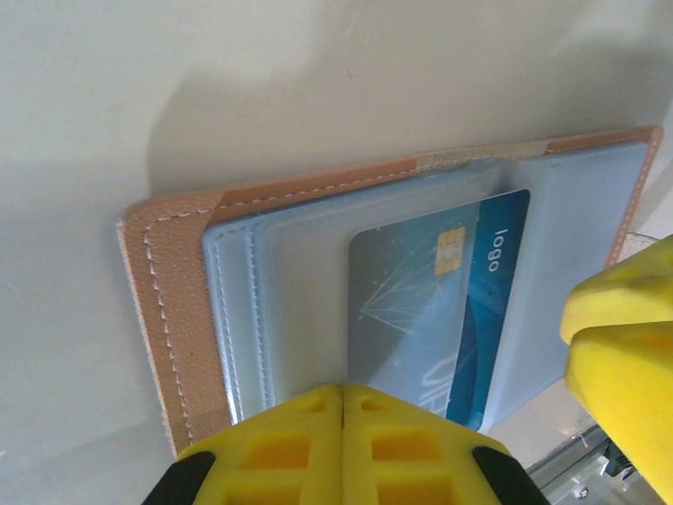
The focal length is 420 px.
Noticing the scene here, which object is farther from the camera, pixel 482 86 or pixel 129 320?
pixel 482 86

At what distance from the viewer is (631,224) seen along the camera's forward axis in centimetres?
15.9

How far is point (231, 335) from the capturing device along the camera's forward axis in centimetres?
7.7

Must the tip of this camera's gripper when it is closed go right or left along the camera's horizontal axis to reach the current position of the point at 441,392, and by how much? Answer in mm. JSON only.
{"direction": "right", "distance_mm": 27}

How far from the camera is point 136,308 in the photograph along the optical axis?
0.072 metres

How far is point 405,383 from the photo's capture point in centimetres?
10.3

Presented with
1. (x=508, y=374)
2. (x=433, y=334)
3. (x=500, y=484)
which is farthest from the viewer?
(x=508, y=374)

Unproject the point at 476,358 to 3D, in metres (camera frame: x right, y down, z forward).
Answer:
(0.040, 0.030, 0.117)

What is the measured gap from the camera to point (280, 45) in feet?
0.219

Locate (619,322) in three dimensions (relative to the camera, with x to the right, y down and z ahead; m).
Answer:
(0.065, 0.016, 0.094)

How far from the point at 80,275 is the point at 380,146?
0.059 meters

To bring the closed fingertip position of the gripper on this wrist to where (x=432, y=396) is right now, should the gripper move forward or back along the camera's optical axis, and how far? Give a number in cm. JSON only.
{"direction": "forward", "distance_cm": 1.8}

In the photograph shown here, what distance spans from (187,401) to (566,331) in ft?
0.297

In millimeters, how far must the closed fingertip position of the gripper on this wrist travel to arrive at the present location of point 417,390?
24

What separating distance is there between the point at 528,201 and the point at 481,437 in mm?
61

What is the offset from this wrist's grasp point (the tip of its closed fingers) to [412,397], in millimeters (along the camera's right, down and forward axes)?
(18, 3, 14)

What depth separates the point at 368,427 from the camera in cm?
7.1

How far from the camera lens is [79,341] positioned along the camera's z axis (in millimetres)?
69

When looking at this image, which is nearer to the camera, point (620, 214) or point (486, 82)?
point (486, 82)

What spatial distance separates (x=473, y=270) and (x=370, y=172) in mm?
38

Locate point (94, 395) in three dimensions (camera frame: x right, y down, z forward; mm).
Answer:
(-44, 26, 74)

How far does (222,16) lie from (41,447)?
8.0cm

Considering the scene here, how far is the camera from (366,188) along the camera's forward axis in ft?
0.267

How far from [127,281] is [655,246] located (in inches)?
4.57

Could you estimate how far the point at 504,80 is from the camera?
95 millimetres

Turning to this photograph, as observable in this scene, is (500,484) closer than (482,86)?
Yes

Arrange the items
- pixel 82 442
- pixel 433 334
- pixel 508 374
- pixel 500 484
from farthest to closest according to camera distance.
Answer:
pixel 508 374 > pixel 433 334 > pixel 82 442 > pixel 500 484
